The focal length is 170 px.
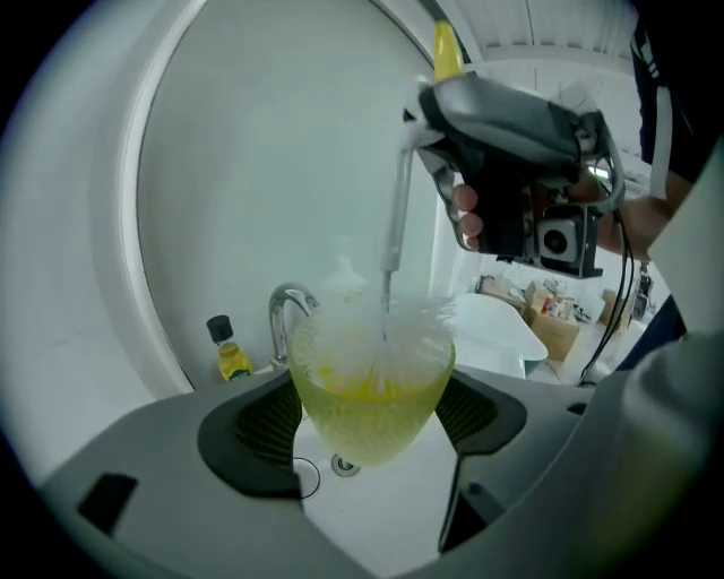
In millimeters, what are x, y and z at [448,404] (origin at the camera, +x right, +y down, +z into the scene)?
(57, 78, 94)

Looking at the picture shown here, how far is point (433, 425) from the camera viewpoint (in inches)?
13.92

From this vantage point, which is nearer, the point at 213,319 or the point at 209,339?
the point at 213,319

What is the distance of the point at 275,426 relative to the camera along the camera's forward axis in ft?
0.261

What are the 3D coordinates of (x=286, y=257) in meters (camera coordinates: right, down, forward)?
(-0.182, -0.070, 0.382)

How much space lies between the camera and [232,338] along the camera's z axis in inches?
8.50

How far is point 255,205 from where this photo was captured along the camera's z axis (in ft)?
0.993

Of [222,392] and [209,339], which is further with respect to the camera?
[209,339]

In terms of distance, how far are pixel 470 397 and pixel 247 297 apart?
1.336 ft

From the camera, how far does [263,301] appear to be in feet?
1.174

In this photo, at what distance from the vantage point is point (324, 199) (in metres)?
0.414

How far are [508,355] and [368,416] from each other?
585 mm

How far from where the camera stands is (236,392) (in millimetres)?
69

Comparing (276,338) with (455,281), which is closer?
(276,338)

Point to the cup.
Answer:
[363,385]

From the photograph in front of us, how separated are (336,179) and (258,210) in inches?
8.99

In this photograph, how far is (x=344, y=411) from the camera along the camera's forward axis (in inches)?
2.84

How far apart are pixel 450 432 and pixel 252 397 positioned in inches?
4.92
